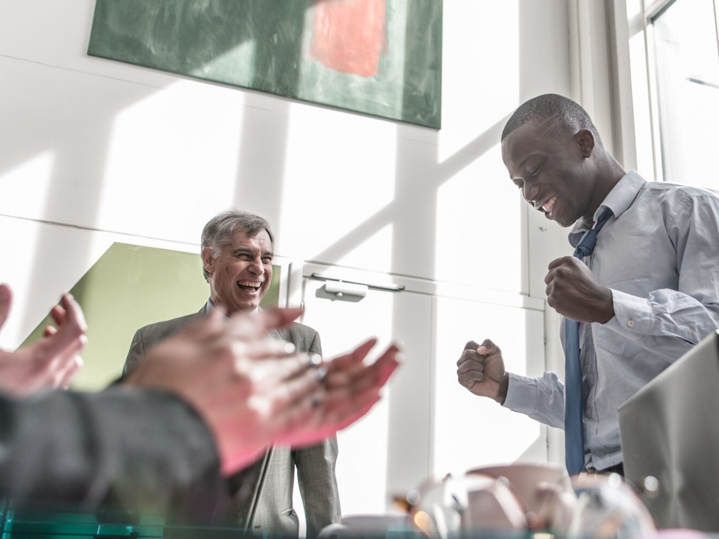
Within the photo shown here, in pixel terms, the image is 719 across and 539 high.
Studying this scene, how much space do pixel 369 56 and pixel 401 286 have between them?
132cm

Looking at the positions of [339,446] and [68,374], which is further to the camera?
[339,446]

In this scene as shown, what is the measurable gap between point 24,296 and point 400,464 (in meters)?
1.77

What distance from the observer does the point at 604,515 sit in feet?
2.01

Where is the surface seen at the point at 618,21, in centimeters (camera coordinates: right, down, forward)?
(153, -146, 490)

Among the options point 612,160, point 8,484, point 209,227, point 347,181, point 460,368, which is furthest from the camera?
point 347,181

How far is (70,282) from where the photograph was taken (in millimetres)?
3610

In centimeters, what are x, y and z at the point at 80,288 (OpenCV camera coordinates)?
(-117, 8, 362)

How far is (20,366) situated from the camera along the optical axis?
0.92 m

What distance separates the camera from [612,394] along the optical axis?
1692mm

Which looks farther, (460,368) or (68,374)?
(460,368)

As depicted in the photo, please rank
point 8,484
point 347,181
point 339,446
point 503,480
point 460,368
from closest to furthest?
point 8,484, point 503,480, point 460,368, point 339,446, point 347,181

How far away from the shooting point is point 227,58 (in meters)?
4.30

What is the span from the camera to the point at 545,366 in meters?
4.26

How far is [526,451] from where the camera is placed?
405 centimetres

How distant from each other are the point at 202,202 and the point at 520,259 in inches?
66.1

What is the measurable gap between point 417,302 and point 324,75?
1.31m

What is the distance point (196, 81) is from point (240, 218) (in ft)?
5.60

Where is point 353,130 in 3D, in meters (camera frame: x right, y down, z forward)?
(-0.03, -0.72, 4.42)

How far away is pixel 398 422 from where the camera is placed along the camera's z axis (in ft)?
12.8

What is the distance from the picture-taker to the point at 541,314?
4.35 meters

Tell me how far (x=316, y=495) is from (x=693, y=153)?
2.96 meters

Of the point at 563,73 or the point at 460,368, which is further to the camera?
the point at 563,73
